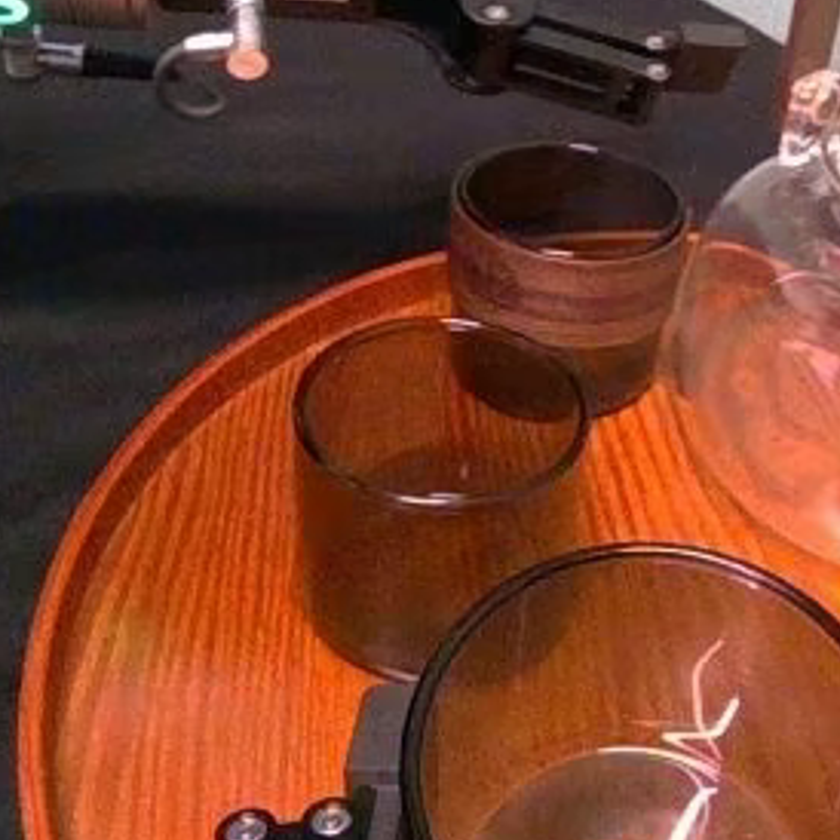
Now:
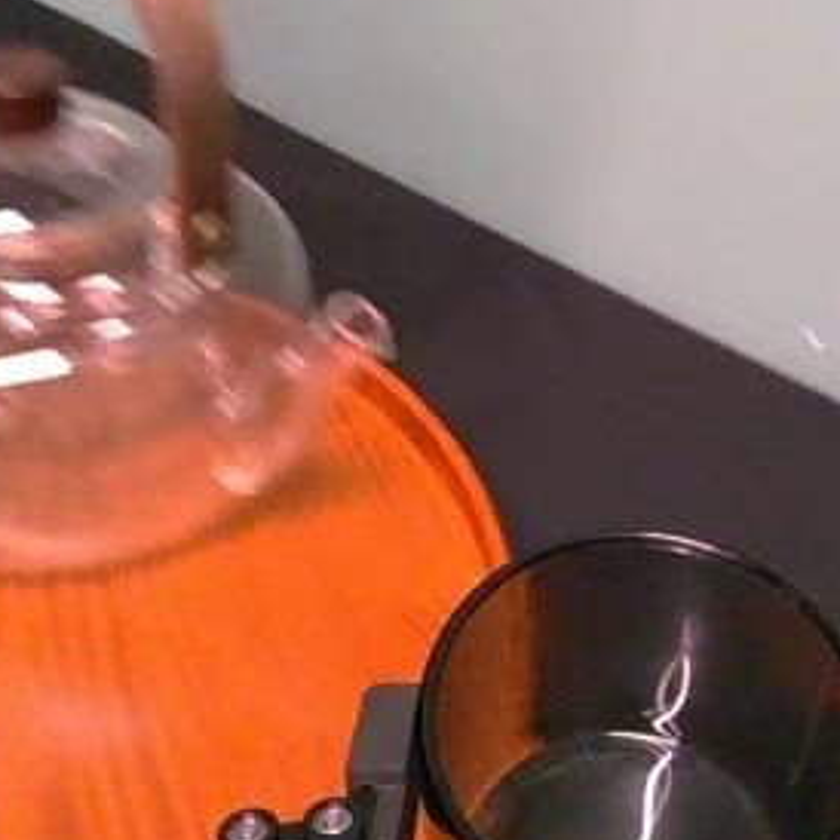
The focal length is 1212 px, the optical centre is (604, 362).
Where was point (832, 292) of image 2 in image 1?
out of view
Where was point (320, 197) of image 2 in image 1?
out of view
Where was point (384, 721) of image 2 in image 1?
on the gripper
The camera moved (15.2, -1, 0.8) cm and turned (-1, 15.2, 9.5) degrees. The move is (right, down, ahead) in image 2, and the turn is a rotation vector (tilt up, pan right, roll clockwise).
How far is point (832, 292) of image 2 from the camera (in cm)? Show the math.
Match in image 1: out of view, so can't triangulate
Depth ≈ 43.6 cm
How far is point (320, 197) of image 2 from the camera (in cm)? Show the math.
Match in image 1: out of view, so can't triangulate
Depth ≈ 52.5 cm
